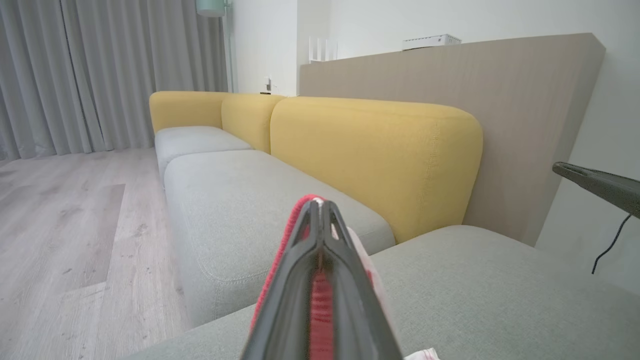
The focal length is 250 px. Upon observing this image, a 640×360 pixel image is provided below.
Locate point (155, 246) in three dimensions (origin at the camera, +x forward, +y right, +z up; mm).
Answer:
(1129, -781, -264)

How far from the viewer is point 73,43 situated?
7.625ft

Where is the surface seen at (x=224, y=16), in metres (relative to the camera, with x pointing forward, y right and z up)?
(2.902, -1.175, 2.132)

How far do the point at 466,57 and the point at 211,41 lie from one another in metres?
3.25

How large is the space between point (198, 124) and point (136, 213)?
1.32 m

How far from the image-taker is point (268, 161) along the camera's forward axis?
1267 mm

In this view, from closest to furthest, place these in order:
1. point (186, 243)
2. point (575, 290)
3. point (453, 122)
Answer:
point (575, 290) → point (186, 243) → point (453, 122)

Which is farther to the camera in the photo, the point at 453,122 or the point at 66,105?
the point at 66,105

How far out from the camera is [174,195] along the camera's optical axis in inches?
36.21

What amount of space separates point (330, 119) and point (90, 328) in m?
1.10

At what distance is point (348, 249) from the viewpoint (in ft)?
0.26

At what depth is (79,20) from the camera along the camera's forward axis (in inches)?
90.50

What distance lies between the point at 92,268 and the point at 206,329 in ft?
3.28

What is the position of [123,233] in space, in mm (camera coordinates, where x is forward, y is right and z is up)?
(1211, -1006, -219)

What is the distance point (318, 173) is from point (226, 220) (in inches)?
22.53

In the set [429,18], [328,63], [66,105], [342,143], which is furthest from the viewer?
[66,105]

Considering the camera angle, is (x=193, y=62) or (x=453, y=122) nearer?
(x=453, y=122)

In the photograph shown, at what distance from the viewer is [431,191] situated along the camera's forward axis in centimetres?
72.6

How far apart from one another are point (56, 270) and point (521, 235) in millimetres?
1760

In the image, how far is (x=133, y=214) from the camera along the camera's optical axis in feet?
4.59

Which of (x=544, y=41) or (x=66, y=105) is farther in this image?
(x=66, y=105)

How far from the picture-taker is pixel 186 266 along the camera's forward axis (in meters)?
0.59

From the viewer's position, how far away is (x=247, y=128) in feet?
6.03
